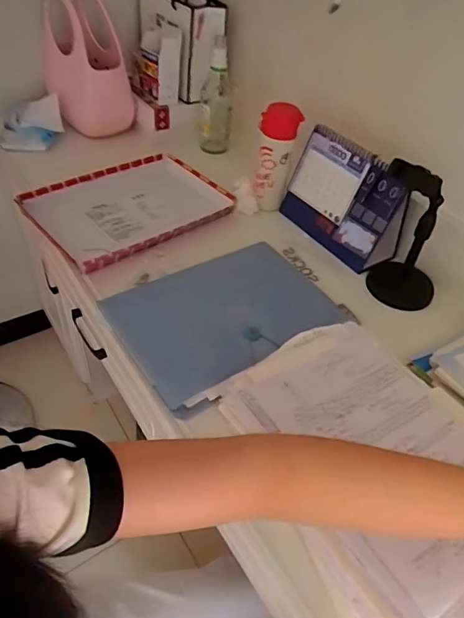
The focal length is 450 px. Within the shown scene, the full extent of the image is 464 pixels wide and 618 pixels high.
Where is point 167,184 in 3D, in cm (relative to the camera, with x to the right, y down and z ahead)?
(-13.2, -25.5, 93.1)

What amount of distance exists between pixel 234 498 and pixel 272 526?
0.790 feet

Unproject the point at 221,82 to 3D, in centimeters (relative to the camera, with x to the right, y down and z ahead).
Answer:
(-2.1, -47.1, 94.2)

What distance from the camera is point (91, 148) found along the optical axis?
42.11 inches

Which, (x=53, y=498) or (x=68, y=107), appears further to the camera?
(x=68, y=107)

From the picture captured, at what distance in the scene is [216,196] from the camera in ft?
2.894

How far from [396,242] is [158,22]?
730mm

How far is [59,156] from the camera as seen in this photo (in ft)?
3.366

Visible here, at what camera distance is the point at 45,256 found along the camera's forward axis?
93.7cm

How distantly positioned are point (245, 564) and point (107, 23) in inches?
42.81

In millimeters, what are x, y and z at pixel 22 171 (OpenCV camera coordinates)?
(-477, -313, 1030)

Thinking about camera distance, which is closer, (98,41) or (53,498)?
(53,498)

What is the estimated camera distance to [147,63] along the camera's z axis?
1003 mm

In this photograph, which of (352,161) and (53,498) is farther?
(352,161)

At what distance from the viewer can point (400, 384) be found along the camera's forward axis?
0.556 meters

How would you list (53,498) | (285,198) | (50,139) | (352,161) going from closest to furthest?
(53,498) < (352,161) < (285,198) < (50,139)

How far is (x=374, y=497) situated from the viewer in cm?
30.1

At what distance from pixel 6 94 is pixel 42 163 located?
0.182m

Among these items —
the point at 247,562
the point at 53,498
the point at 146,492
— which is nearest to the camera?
the point at 53,498

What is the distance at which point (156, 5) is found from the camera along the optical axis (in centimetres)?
102.3

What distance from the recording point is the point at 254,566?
0.529 m

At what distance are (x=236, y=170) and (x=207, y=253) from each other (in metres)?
0.366
